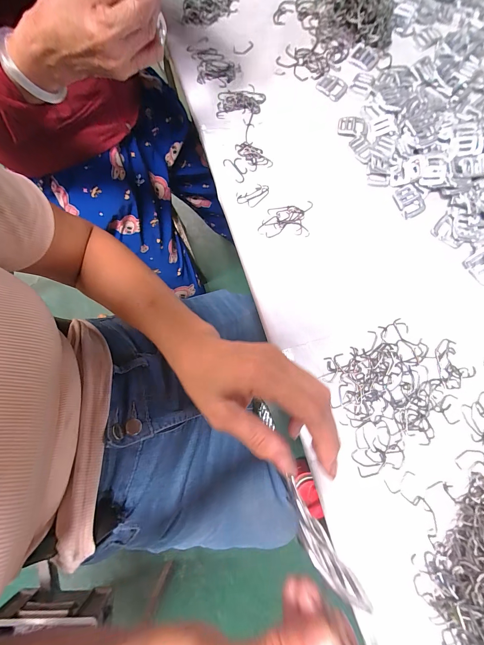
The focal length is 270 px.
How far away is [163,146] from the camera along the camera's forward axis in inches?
22.43

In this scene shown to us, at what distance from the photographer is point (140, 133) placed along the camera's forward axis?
1.697ft

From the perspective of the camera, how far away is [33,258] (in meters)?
0.23

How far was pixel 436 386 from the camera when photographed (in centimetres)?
33.8

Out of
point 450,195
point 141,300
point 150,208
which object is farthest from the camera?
point 150,208

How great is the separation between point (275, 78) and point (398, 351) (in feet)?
1.56

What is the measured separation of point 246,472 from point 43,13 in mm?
592

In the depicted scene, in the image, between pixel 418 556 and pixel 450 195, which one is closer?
pixel 418 556

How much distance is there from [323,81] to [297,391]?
1.747 ft

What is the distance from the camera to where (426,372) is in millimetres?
341

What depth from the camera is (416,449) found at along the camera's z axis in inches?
12.83

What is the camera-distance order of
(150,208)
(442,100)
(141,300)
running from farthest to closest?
(150,208)
(442,100)
(141,300)

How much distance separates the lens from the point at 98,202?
0.49m

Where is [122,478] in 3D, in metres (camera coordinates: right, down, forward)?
(-0.129, 0.169, 0.294)

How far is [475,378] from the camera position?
13.38 inches

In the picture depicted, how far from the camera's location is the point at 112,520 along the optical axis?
28.0 centimetres

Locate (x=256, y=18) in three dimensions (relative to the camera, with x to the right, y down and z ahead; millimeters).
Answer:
(27, -544, 488)

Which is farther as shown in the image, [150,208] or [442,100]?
[150,208]

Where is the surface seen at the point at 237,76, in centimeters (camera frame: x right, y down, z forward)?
(-0.8, -40.3, 44.7)

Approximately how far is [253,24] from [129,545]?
85.5cm

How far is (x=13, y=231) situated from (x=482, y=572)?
532mm

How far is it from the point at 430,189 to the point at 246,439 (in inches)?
16.95

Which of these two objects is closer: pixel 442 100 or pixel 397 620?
pixel 397 620
